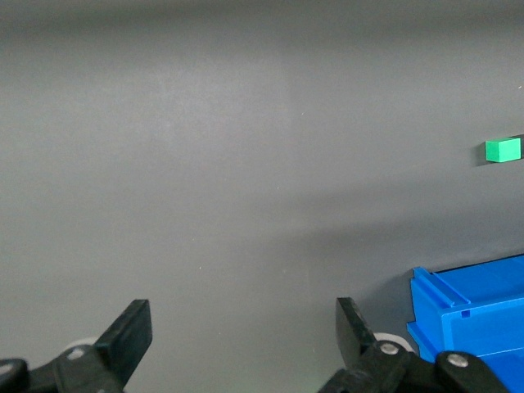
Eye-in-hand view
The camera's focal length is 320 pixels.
Compared with the fingertips, the blue bin at pixel [468, 307] sits off to the side by 31.1 cm to the right.
The image puts the blue bin at pixel [468, 307] at a depth of 46.4 cm.
